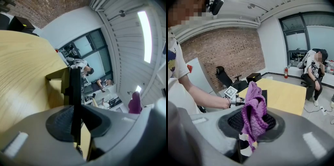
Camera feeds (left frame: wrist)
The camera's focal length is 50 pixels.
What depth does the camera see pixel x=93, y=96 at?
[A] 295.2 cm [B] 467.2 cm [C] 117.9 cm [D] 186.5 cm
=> A
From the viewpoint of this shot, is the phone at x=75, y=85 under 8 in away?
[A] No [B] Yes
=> B
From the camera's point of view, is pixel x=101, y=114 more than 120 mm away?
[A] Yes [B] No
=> B
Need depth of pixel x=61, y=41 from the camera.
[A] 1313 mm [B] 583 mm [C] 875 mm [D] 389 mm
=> A
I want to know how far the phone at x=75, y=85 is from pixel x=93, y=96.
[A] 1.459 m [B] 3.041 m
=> B
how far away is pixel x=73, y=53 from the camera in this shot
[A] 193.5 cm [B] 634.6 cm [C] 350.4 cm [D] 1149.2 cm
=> A
